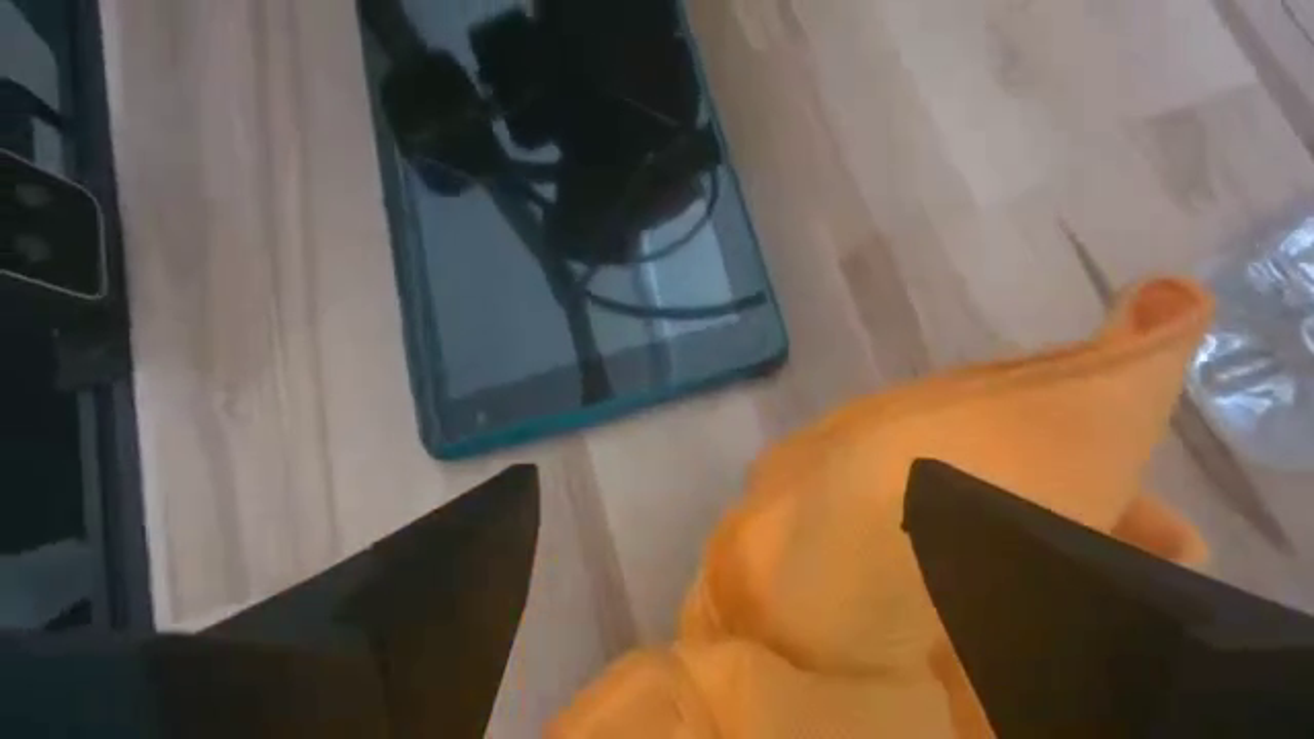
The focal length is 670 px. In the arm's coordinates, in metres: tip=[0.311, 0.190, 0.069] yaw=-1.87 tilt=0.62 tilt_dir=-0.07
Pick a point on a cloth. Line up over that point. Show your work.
Cloth: pixel (838, 538)
Where the gripper would land: (745, 506)
Gap right in the picture ≈ 0.019 m
Gap up in the picture ≈ -0.009 m
Picture right, in the arm's axes = (cos(yaw), sin(yaw)) = (cos(-1.87), sin(-1.87)) = (-0.295, -0.956)
Picture up, in the arm's axes = (-sin(yaw), cos(yaw)) = (0.956, -0.295)
Move = gap right × picture right + gap up × picture up = 0.019 × (-0.295, -0.956) + (-0.009) × (0.956, -0.295) = (-0.014, -0.016) m
New position = tip + move = (0.311, 0.190) + (-0.014, -0.016) = (0.297, 0.174) m
Length of the move = √((-0.014)² + (-0.016)²) = 0.021 m
Lined up before the move (within 0.02 m)? 0.021 ≥ 0.02, so no
